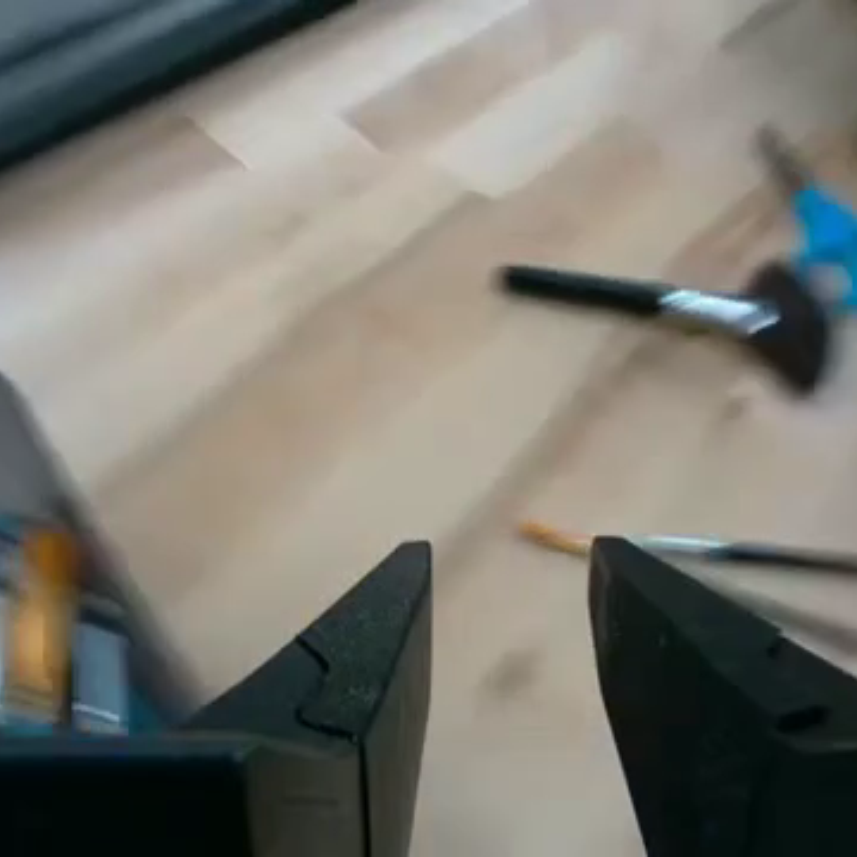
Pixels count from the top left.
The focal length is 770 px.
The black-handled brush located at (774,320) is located 0.266 metres from the end effector's fingertips.
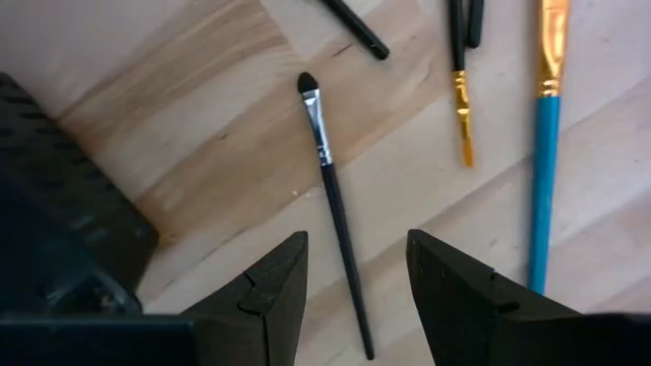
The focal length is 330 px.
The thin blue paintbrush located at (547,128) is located 0.093 metres from the end effector's fingertips.
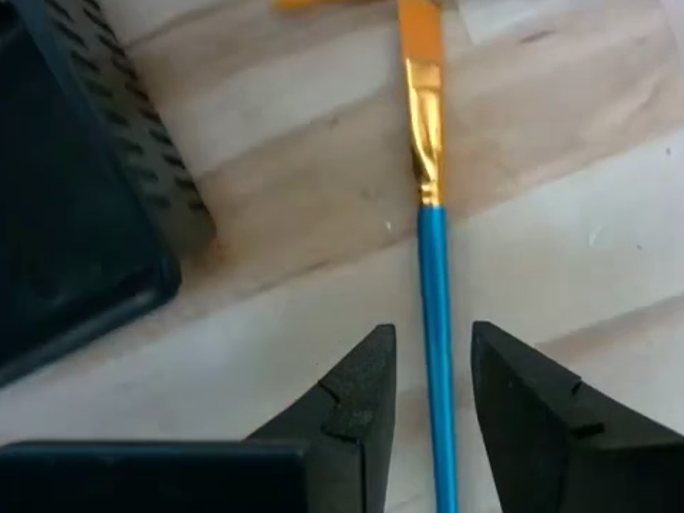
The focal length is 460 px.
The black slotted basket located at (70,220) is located 0.121 metres from the end effector's fingertips.
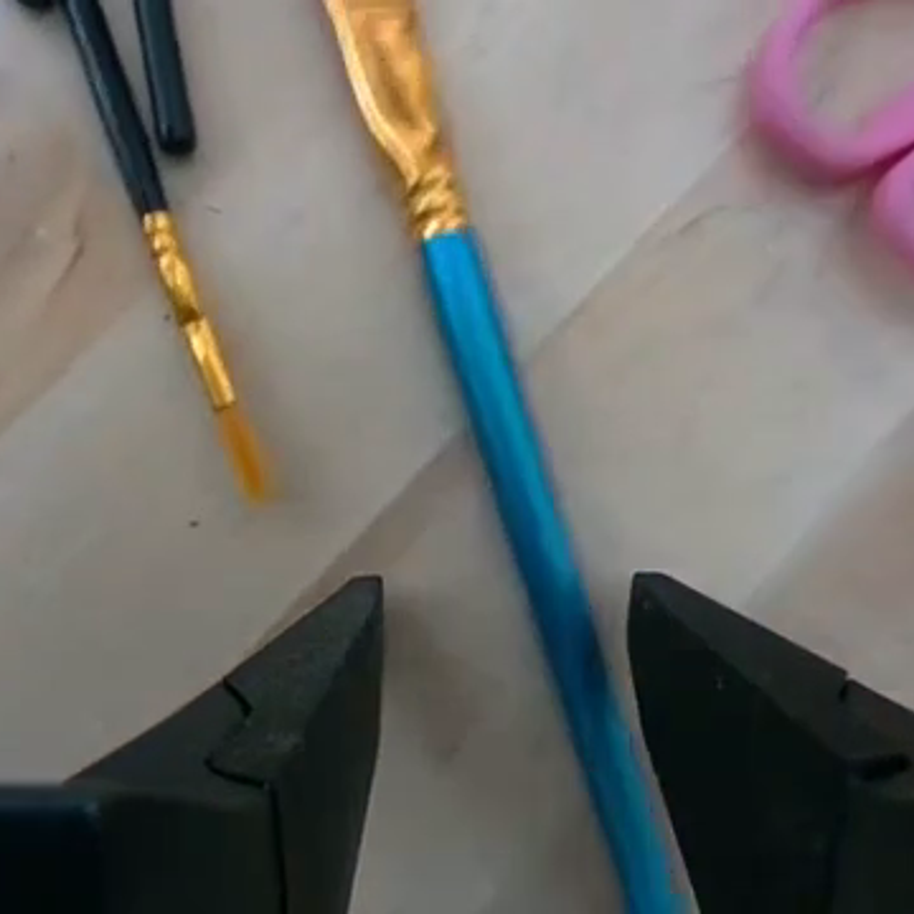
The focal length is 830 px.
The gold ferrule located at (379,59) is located 0.074 metres from the end effector's fingertips.
